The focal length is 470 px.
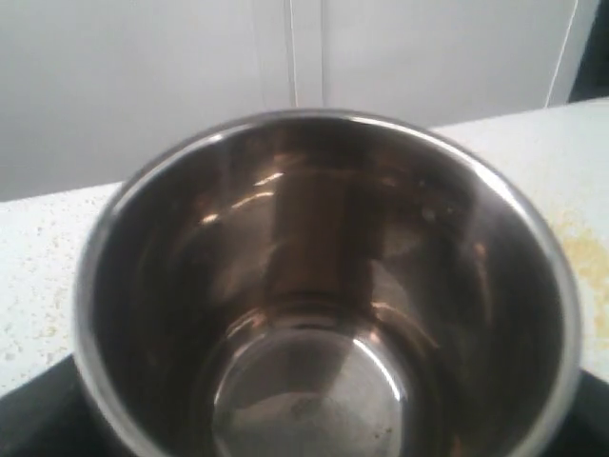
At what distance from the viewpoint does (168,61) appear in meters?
0.805

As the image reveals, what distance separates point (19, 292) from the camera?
0.356 metres

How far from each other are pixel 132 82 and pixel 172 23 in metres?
0.122

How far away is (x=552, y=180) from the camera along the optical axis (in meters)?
0.439

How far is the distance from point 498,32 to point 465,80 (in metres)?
0.104

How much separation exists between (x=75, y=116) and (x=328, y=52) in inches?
18.17

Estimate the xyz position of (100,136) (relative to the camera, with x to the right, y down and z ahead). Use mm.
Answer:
(-364, -127, 843)

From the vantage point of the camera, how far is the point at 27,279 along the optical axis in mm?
367

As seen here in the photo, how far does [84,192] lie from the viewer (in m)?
0.459

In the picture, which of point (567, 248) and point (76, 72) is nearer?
point (567, 248)

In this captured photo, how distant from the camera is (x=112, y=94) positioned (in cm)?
80.9

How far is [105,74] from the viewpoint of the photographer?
2.582 ft

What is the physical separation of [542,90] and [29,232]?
3.380 ft

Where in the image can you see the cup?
(314,382)

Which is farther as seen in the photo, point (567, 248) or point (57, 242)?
point (57, 242)

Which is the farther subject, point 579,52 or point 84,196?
point 579,52

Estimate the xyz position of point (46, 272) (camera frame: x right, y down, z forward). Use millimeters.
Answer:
(-203, 51, 372)

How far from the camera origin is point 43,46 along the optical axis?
0.735 meters
